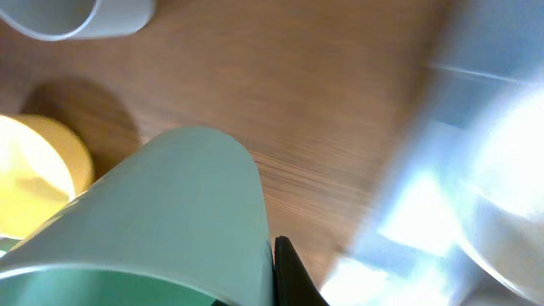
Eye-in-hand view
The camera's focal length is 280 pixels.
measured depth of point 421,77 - 9.2 inches
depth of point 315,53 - 9.2 inches
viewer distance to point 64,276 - 3.7 inches
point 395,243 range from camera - 11.3 inches
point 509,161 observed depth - 9.8 inches
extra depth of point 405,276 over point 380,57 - 2.7 inches
